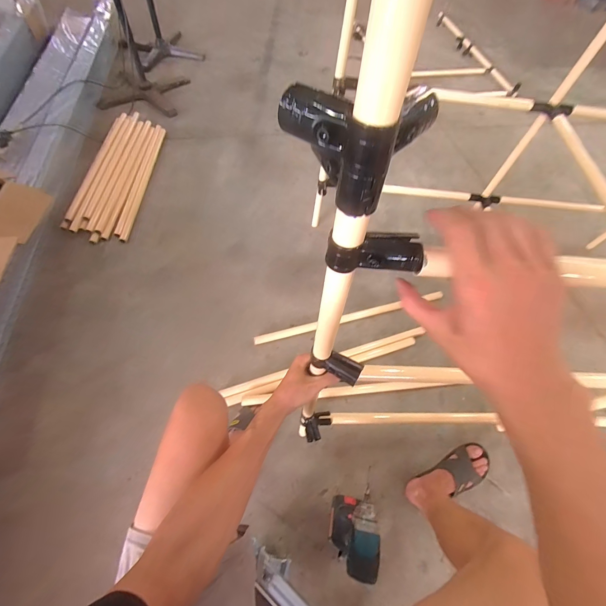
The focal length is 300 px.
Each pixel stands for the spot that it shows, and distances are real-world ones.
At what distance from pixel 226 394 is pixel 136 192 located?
99.5 centimetres

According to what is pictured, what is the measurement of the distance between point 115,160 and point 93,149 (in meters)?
0.108

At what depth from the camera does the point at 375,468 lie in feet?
2.916

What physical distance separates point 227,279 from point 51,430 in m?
0.704

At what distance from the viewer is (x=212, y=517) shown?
1.217 feet

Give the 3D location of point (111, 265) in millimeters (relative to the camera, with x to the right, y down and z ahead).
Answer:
(-720, -140, 1136)

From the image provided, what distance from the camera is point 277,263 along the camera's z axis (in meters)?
1.201

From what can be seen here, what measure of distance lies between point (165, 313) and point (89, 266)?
343 mm

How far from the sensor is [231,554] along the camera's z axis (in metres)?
0.417

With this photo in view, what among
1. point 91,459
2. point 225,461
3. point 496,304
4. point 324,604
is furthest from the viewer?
point 91,459

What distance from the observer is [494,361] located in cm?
20.8

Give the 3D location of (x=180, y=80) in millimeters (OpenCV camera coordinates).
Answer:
(-742, -1345, 1828)

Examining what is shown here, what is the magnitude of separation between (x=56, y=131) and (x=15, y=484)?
1.265 metres

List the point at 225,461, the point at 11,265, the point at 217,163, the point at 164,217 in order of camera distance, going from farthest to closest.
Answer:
the point at 217,163 > the point at 164,217 > the point at 11,265 > the point at 225,461

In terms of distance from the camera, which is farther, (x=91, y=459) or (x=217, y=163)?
(x=217, y=163)

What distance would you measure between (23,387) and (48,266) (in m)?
0.426

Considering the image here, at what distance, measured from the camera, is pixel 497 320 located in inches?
7.84

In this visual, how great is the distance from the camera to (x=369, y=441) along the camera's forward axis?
0.925m

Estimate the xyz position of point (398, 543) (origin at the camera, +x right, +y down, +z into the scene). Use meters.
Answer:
(0.258, 0.650, 0.821)

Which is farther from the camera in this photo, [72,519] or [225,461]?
[72,519]

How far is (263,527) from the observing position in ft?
2.668

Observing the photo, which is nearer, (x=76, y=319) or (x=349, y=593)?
(x=349, y=593)

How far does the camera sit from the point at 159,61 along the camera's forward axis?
1913 millimetres
